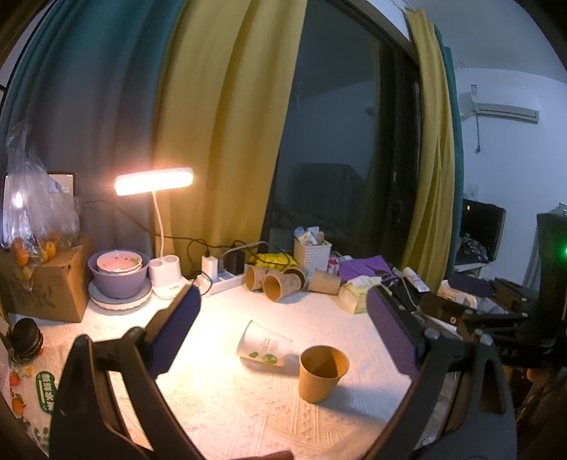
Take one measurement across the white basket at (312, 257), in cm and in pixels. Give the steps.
Actual size ≈ 11.3 cm
Edge pixels: (294, 257), (328, 259)
Size in pixels = √((328 - 294)² + (259 - 257)²) = 34 px
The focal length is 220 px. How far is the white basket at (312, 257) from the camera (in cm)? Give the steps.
Depth = focal length × actual size / size in pixels = 220 × 11.3 / 34 = 73.1 cm
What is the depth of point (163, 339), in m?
0.069
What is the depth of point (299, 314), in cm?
48.8
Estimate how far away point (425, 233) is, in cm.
100.0
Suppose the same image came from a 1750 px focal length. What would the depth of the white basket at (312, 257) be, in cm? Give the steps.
Depth = focal length × actual size / size in pixels = 1750 × 11.3 / 34 = 581.6 cm
